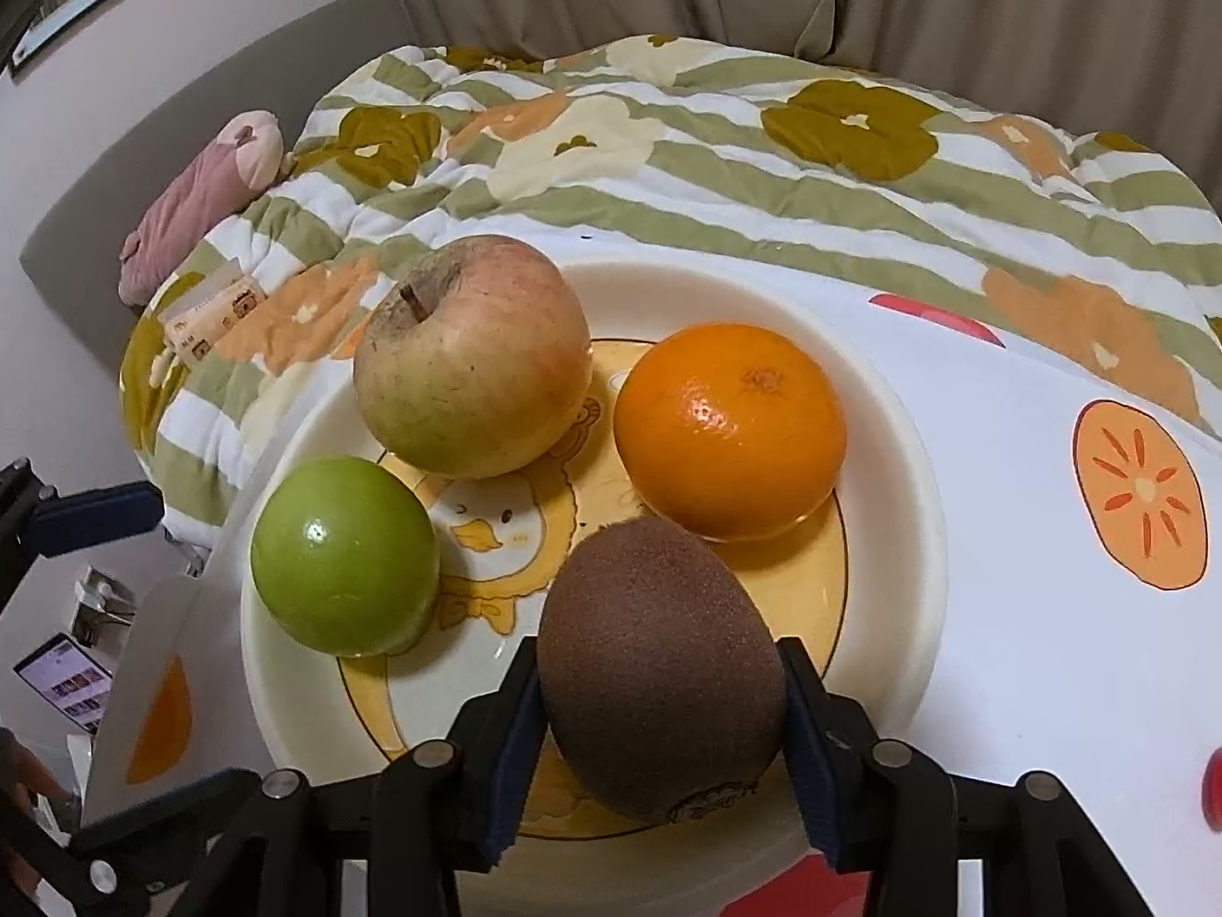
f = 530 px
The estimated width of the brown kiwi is 4.7 centimeters.
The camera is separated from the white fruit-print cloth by 12.1 centimeters.
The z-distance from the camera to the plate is 11.7 centimeters.
